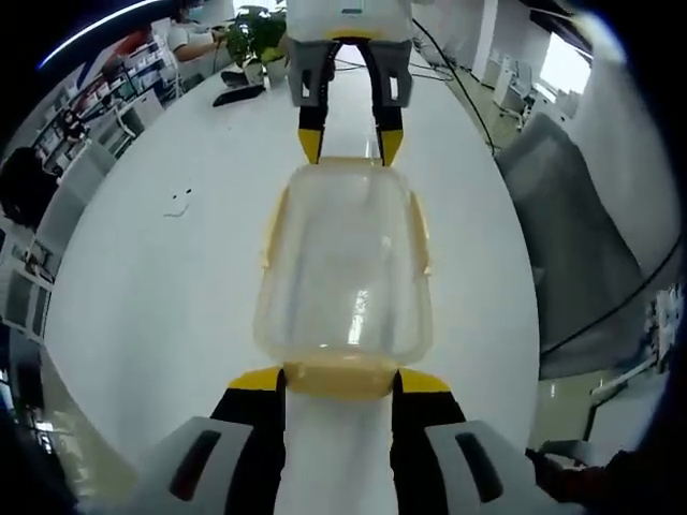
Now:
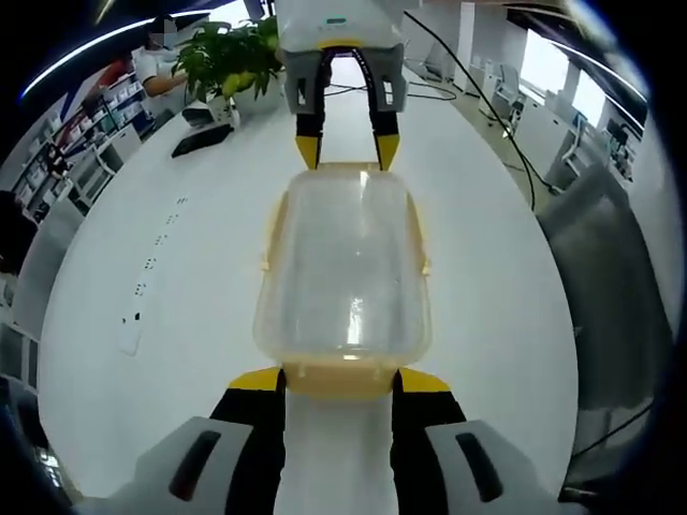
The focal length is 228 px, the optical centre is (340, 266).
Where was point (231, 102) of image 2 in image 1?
[263, 69]
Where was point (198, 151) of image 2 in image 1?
[233, 106]
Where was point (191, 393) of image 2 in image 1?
[225, 226]
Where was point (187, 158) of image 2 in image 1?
[227, 106]
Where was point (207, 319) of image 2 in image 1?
[247, 184]
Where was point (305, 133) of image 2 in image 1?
moved
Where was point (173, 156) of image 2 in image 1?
[214, 105]
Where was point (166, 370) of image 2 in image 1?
[207, 217]
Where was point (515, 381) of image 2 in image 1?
[459, 237]
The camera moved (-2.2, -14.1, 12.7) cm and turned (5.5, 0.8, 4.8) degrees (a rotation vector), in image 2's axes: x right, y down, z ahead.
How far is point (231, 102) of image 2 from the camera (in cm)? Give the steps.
Same point in image 1: (263, 69)
Lens distortion: too large to triangulate
Estimated depth ≈ 43.6 cm
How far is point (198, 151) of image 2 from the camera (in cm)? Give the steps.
Same point in image 1: (233, 106)
Lens distortion: too large to triangulate
Estimated depth ≈ 40.4 cm
